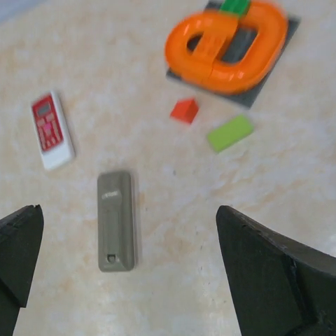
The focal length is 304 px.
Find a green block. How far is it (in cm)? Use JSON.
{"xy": [230, 132], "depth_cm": 37.0}
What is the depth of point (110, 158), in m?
0.444
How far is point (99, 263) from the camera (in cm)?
39.7
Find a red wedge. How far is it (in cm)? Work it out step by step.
Pixel: (184, 109)
Opposite edges: (179, 121), (191, 97)
Apparent size = sqrt((191 - 179)**2 + (121 - 97)**2) = 27 px
Real size ~ 3.4 cm
Depth = focal length * real size / apparent size = 304 * 3.4 / 27 = 38.3 cm
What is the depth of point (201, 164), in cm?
38.7
